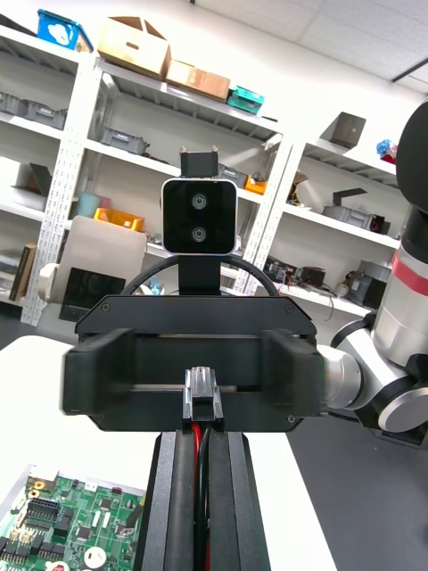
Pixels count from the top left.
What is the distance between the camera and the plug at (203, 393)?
approximately 0.110 meters

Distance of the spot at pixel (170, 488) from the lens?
approximately 0.083 meters

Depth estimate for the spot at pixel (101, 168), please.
approximately 2.713 meters

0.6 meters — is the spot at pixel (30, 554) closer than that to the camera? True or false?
true

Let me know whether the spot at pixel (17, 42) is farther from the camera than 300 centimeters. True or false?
false

